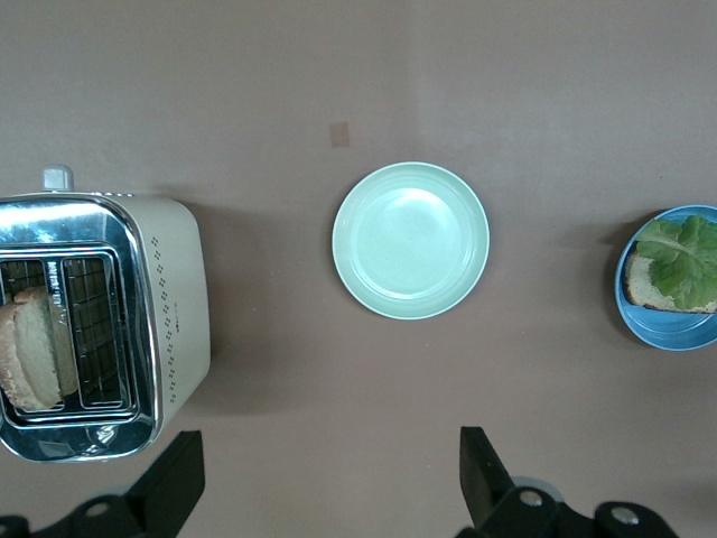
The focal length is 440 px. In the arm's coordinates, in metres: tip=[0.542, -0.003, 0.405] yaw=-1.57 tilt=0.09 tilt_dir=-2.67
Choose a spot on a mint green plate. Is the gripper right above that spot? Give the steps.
Mint green plate: at (411, 234)
Spot straight below the gripper: (341, 272)
Offset right in the image ≈ 0.091 m
Offset up in the image ≈ 0.044 m
Image right, in the arm's axes = (cos(yaw), sin(yaw)) = (cos(-1.57), sin(-1.57)) = (0.001, -1.000)
Image up, in the arm's axes = (-sin(yaw), cos(yaw)) = (1.000, 0.001)
Move = offset right * image right + offset up * image up = 0.091 * (0.001, -1.000) + 0.044 * (1.000, 0.001) = (0.044, -0.091) m
Target = tip + move = (0.542, -0.003) + (0.044, -0.091) = (0.586, -0.094) m
Length of the move = sqrt(0.044^2 + (-0.091)^2) = 0.101 m
Lined up (within 0.02 m)? 0.101 >= 0.02, so no
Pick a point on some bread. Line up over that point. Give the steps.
Bread: at (38, 374)
Spot straight below the gripper: (341, 272)
Offset right in the image ≈ -0.258 m
Offset up in the image ≈ -0.051 m
Image right, in the arm's axes = (cos(yaw), sin(yaw)) = (cos(-1.57), sin(-1.57)) = (0.001, -1.000)
Image up, in the arm's axes = (-sin(yaw), cos(yaw)) = (1.000, 0.001)
Move = offset right * image right + offset up * image up = -0.258 * (0.001, -1.000) + (-0.051) * (1.000, 0.001) = (-0.051, 0.258) m
Target = tip + move = (0.542, -0.003) + (-0.051, 0.258) = (0.491, 0.255) m
Length of the move = sqrt((-0.051)^2 + 0.258^2) = 0.263 m
Lined up already (within 0.02 m)? 0.263 >= 0.02, so no
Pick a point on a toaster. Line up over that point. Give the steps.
Toaster: at (115, 258)
Spot straight below the gripper: (341, 272)
Offset right in the image ≈ -0.195 m
Offset up in the image ≈ 0.044 m
Image right, in the arm's axes = (cos(yaw), sin(yaw)) = (cos(-1.57), sin(-1.57)) = (0.001, -1.000)
Image up, in the arm's axes = (-sin(yaw), cos(yaw)) = (1.000, 0.001)
Move = offset right * image right + offset up * image up = -0.195 * (0.001, -1.000) + 0.044 * (1.000, 0.001) = (0.044, 0.195) m
Target = tip + move = (0.542, -0.003) + (0.044, 0.195) = (0.586, 0.192) m
Length of the move = sqrt(0.044^2 + 0.195^2) = 0.200 m
Lined up already (within 0.02 m)? 0.200 >= 0.02, so no
